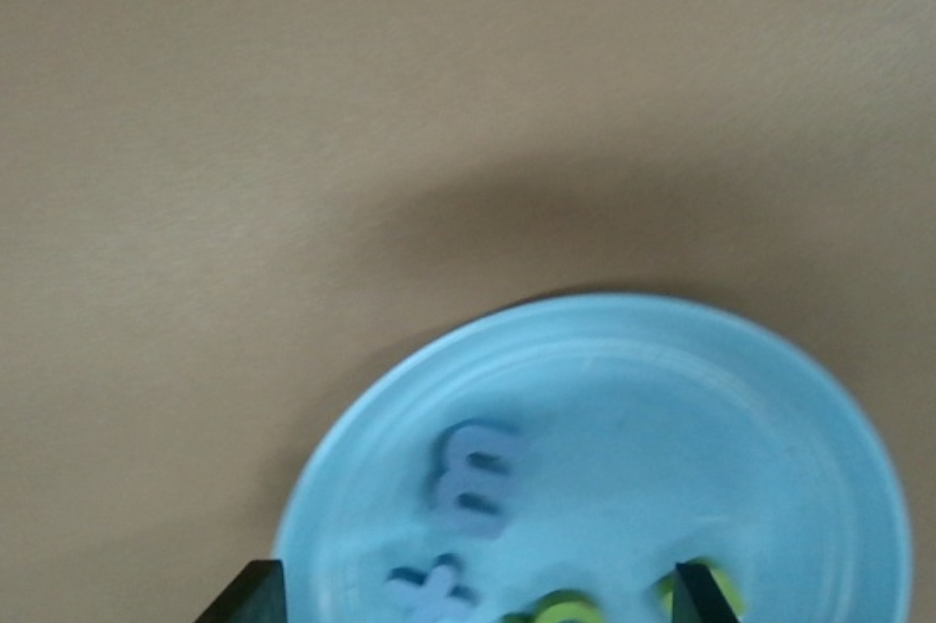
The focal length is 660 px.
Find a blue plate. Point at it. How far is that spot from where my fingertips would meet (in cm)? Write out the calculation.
Where the fingertips would meet: at (478, 600), depth ≈ 16.4 cm
Blue plate: at (682, 437), depth ≈ 21.8 cm
Ahead = object depth − fingertip depth = 21.8 − 16.4 = 5.4 cm
Right of the fingertips ≈ 6.4 cm
Down from the fingertips ≈ -3.4 cm
Distance = √(ahead² + right² + down²) = √(5.4² + 6.4² + (-3.4)²) = 9.0 cm
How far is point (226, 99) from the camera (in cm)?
19.1
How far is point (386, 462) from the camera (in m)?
0.21
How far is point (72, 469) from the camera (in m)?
0.21
